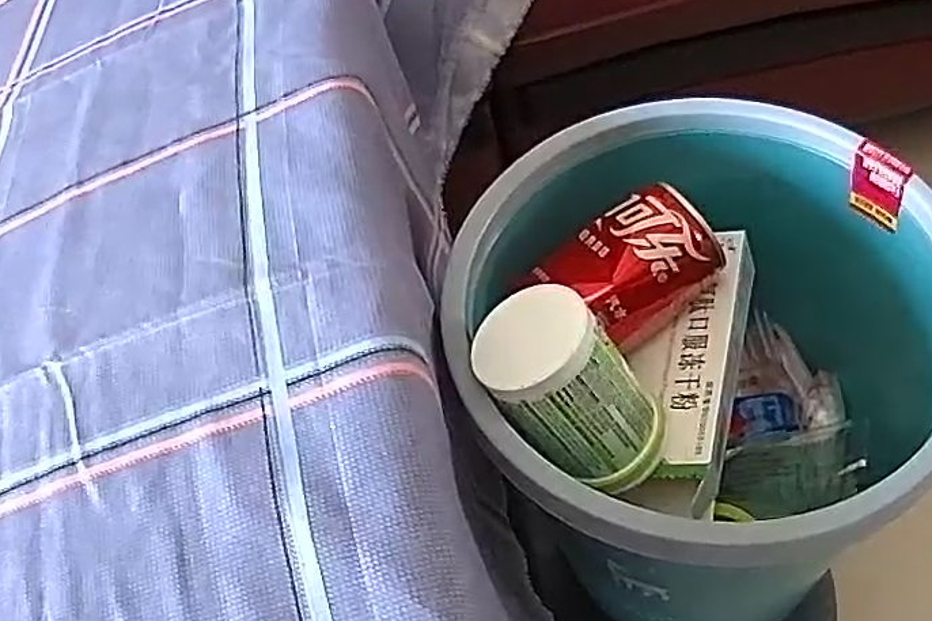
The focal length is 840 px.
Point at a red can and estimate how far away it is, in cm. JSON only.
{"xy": [652, 252], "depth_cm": 36.7}
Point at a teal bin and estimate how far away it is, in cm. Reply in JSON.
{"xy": [879, 307], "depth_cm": 41.7}
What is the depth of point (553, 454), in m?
0.338
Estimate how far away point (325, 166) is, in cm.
31.6
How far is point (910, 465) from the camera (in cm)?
29.1
